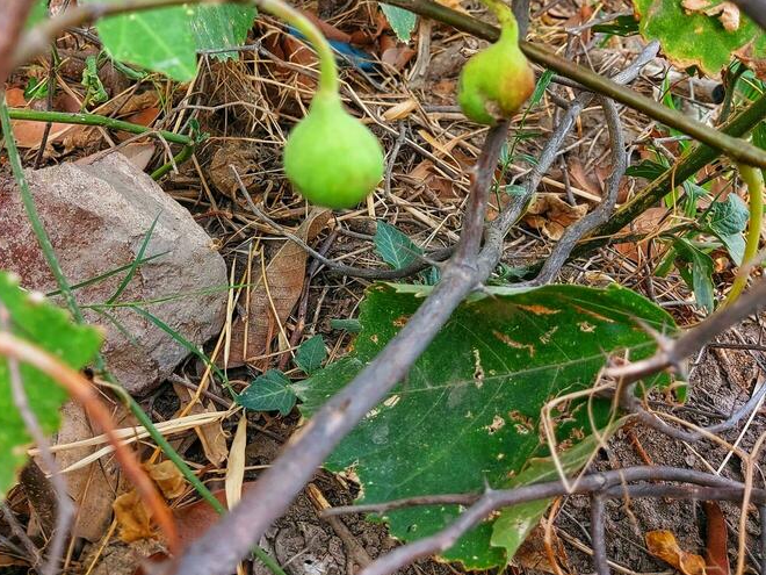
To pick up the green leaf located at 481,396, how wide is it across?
0.116 meters
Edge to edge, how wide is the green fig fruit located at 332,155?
0.026 meters
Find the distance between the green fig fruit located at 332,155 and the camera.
0.350 meters
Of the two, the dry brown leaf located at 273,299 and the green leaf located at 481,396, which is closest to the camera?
the green leaf
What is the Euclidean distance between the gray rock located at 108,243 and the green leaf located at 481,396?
0.153 meters
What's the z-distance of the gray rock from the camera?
0.506 meters
